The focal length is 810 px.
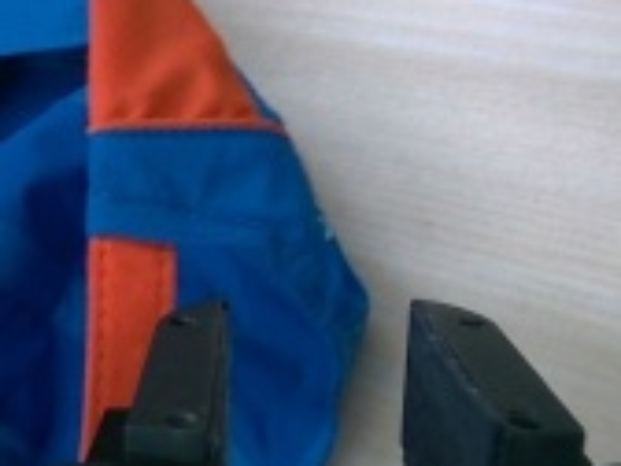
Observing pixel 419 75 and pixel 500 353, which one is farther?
pixel 419 75

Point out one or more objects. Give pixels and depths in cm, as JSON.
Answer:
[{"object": "cap", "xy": [5, 275], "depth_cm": 18.6}]

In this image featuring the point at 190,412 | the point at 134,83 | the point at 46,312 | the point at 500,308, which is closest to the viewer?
the point at 190,412

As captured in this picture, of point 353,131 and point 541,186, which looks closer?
point 541,186

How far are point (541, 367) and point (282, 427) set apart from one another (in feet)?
0.181

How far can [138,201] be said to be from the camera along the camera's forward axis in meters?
0.140

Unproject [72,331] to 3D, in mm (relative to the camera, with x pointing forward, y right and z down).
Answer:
(201, -61, 25)

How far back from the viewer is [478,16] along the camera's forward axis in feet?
0.662

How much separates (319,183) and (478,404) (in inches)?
5.08

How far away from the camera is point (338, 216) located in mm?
197

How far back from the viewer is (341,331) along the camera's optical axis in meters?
0.157

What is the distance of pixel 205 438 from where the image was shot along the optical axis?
0.238ft

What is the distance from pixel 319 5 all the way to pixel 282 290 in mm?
102

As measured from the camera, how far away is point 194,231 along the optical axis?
143mm

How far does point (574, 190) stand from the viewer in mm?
179

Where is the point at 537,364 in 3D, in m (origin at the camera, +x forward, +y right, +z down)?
(0.169, 0.047, 0.027)

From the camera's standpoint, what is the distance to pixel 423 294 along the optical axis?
182 mm

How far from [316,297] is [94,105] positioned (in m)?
0.053
